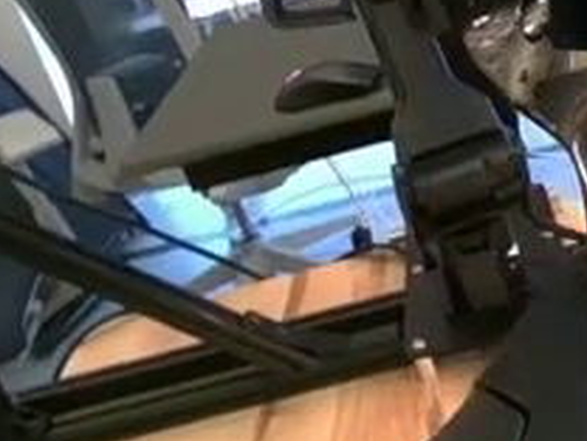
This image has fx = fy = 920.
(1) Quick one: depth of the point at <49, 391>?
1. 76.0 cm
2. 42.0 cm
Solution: 1.
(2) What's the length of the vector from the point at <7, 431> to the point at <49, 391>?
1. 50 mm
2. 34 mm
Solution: 1.
